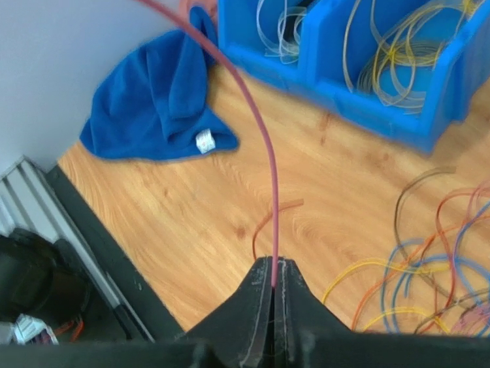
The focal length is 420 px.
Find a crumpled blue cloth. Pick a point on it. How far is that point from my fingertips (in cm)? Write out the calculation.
Where the fingertips would meet: pixel (271, 268), depth: about 14.9 cm
Crumpled blue cloth: pixel (144, 104), depth: about 60.9 cm
Ahead = object depth - fingertip depth = 60.9 - 14.9 = 46.0 cm
Right of the fingertips: about -18.5 cm
Down from the fingertips: about -18.5 cm
Total distance = sqrt(ahead^2 + right^2 + down^2) = sqrt(46.0^2 + (-18.5)^2 + (-18.5)^2) = 52.9 cm
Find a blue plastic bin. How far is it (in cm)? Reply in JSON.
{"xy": [449, 95], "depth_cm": 38.9}
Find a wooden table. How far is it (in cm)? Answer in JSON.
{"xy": [184, 222], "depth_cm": 50.9}
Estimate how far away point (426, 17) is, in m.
0.50
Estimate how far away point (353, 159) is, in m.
0.47
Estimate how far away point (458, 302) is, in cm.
36.2
